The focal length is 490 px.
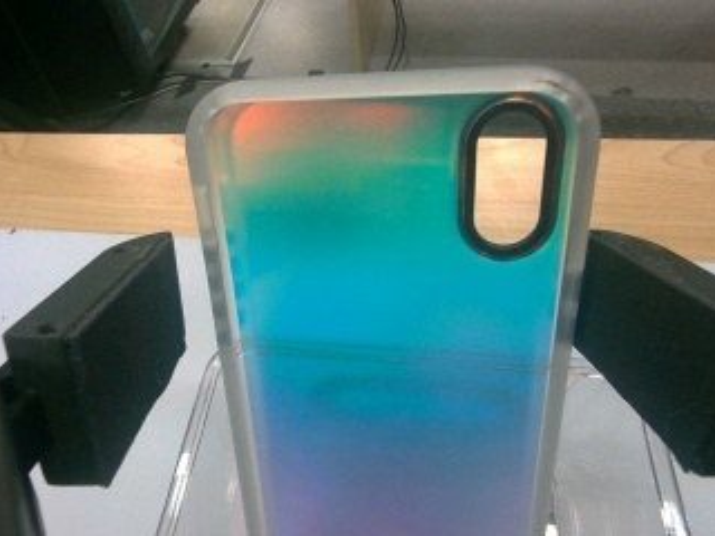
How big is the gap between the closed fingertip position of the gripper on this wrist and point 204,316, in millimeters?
122

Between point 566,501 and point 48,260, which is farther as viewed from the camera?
point 48,260

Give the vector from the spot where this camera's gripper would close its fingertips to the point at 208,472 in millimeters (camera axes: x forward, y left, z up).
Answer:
(58, 58, -66)

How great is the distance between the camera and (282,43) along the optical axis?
1.64m

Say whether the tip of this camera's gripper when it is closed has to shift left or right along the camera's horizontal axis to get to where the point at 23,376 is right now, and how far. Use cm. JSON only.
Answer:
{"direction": "left", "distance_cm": 5.0}

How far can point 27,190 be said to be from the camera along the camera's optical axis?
301 mm

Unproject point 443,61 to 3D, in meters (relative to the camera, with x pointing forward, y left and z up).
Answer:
(1.609, -0.282, 0.684)

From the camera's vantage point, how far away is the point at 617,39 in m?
1.61

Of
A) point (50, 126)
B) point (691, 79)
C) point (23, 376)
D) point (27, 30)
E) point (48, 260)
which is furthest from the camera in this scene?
point (691, 79)

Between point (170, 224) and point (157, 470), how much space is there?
0.14 metres

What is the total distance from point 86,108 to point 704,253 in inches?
58.89

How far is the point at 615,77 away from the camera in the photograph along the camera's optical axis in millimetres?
1487

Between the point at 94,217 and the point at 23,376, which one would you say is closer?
the point at 23,376

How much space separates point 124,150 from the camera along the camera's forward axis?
317 mm

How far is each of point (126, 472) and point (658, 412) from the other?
0.555 ft

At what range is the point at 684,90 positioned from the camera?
4.688ft

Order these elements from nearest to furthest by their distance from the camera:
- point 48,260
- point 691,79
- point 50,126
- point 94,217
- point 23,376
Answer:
point 23,376, point 48,260, point 94,217, point 50,126, point 691,79

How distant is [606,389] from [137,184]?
0.27 metres

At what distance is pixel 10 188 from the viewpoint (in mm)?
303

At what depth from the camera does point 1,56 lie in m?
1.12

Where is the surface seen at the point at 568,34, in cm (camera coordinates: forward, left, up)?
(164.8, -71.0, 78.8)

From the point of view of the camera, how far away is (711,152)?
0.28 metres

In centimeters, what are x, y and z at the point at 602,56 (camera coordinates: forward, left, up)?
(155.5, -77.5, 67.1)

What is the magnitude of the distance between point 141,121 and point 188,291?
54.06 inches

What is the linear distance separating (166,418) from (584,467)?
151 millimetres

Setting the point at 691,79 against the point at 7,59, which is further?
the point at 691,79

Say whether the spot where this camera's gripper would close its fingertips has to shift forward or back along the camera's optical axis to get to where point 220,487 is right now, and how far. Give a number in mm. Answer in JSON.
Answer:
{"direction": "forward", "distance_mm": 54}
